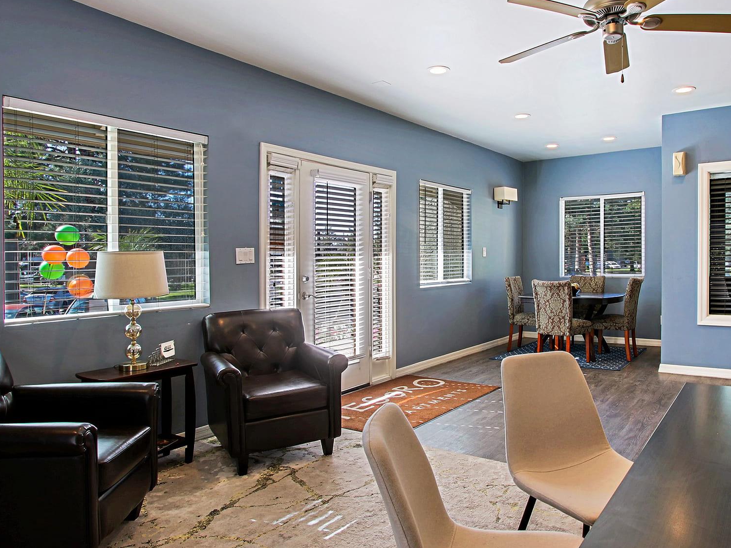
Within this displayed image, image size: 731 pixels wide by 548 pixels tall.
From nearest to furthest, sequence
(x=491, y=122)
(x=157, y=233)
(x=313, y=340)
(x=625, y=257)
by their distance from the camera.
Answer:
(x=157, y=233)
(x=313, y=340)
(x=491, y=122)
(x=625, y=257)

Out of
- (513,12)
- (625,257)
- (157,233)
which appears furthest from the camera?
(625,257)

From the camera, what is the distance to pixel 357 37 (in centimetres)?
359

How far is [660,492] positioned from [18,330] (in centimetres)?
313

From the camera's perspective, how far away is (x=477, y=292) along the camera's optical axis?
693cm

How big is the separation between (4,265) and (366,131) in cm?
307

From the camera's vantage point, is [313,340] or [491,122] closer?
[313,340]

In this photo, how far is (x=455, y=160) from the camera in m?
6.50

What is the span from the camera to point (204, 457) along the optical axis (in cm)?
353

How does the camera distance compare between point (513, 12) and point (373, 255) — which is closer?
point (513, 12)

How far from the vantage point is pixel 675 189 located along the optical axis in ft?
17.0

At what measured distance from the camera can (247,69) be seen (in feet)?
13.6

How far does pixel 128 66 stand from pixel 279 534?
112 inches

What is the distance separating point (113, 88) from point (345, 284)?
7.59 ft

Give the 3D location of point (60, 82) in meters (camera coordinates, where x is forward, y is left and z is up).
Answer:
(3.24, 1.66, 1.06)

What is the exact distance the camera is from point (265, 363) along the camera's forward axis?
3855 mm

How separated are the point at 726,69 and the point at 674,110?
118cm

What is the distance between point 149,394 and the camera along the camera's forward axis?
108 inches

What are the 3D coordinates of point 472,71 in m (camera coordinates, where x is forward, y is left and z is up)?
(4.16, -0.85, 1.59)

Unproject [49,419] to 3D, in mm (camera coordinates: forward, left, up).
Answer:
(2786, 1451, -676)

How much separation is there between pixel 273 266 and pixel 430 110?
2260 millimetres

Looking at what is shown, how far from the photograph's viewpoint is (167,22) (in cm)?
349
